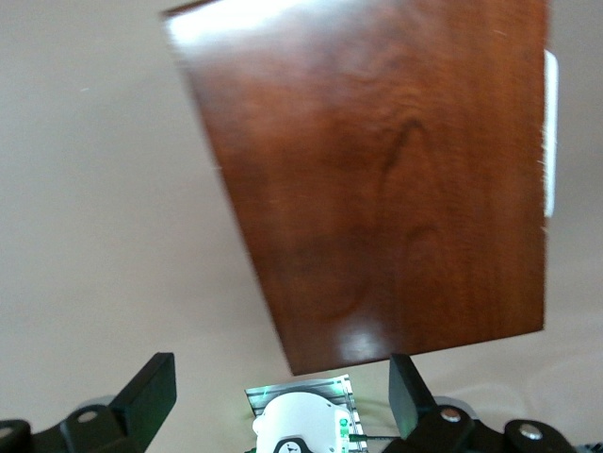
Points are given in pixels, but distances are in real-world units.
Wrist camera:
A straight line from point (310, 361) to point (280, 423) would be 32.1 centimetres long.
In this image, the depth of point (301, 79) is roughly 26.4 centimetres.
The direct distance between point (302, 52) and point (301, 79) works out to 1.8 centimetres.
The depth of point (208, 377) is 66.0 centimetres.
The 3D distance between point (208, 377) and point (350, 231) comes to 48.6 centimetres.
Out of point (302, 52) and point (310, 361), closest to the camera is point (302, 52).
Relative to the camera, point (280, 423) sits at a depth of 62.4 centimetres.
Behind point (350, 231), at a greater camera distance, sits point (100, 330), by 30.9 centimetres.
